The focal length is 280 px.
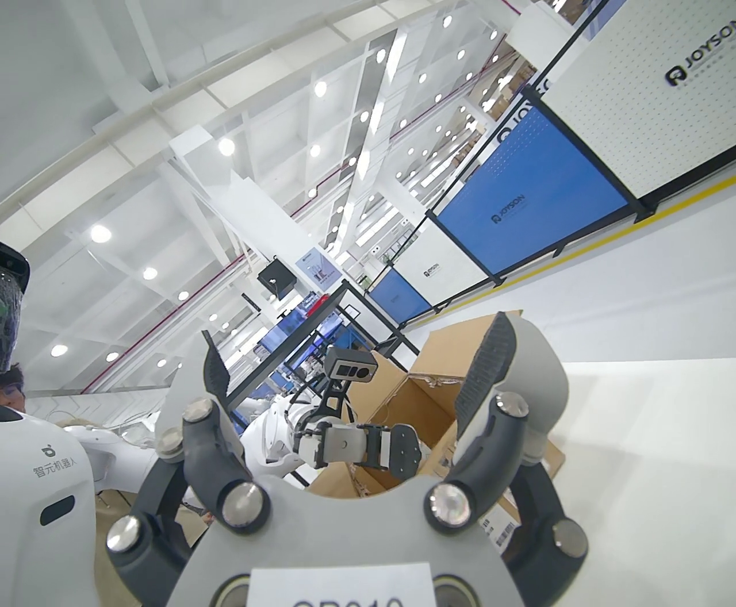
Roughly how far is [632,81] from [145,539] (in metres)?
2.44

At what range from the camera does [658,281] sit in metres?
1.25

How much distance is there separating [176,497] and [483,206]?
3107mm

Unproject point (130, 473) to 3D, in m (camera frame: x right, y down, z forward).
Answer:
(-0.447, 0.332, 0.530)

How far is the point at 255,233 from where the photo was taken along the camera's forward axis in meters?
4.19

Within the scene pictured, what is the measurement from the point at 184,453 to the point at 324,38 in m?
5.21

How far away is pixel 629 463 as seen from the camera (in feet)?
0.96

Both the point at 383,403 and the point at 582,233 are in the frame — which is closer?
the point at 383,403

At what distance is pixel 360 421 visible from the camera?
61.4 cm

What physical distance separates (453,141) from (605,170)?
463.9 cm

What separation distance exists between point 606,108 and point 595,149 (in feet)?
0.89

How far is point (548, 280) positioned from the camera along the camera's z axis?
2256mm

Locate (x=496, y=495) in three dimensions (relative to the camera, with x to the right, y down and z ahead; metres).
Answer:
(0.031, 0.043, 0.061)

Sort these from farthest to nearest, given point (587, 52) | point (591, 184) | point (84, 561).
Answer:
point (591, 184)
point (587, 52)
point (84, 561)

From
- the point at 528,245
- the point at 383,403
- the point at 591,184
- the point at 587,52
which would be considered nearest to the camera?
the point at 383,403

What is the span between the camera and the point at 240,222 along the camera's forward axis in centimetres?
421.4

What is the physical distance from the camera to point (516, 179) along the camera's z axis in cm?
228.7

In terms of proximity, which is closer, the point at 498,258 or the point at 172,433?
the point at 172,433

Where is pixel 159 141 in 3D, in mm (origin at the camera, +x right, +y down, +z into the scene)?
(-2505, -2062, 3362)

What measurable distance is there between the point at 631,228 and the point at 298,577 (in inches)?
104.34

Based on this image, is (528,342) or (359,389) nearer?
(528,342)

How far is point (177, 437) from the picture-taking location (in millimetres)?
78

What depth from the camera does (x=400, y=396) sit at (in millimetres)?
625
